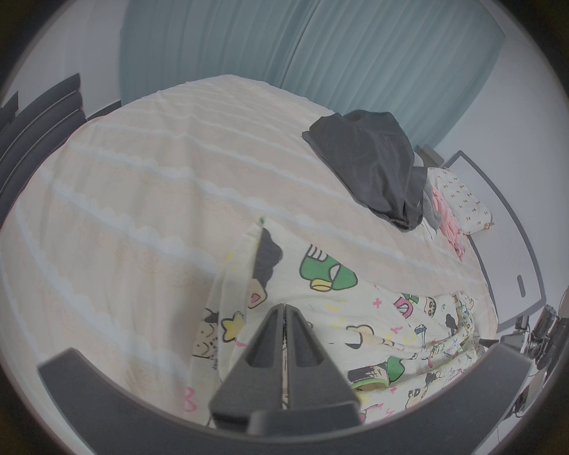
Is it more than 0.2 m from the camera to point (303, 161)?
Yes
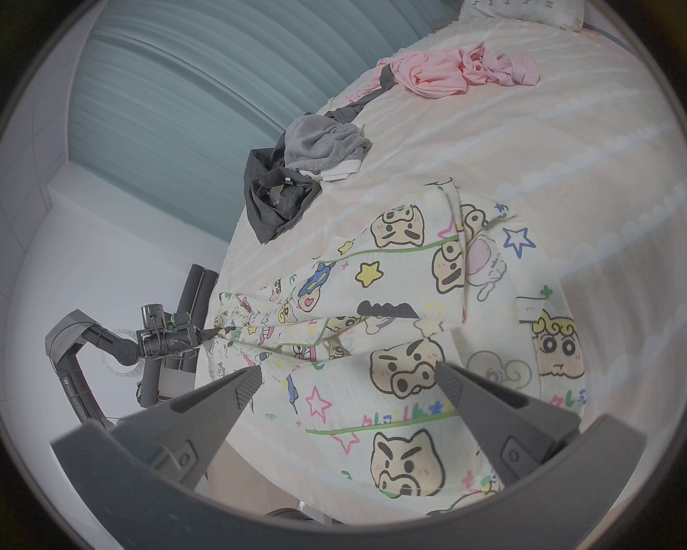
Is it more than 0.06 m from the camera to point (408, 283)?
Yes
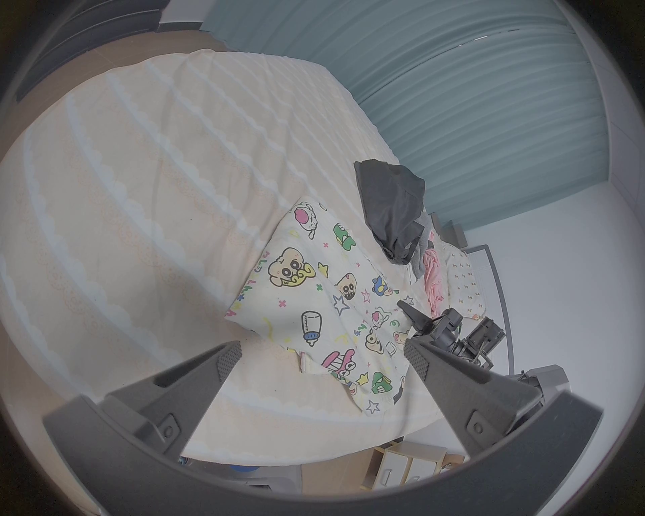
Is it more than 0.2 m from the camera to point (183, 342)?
No
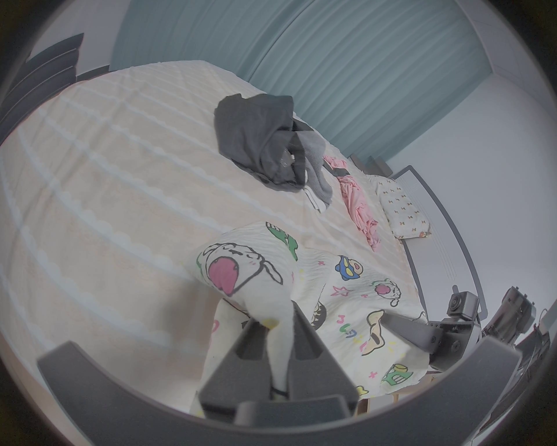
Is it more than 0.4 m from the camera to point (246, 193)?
No
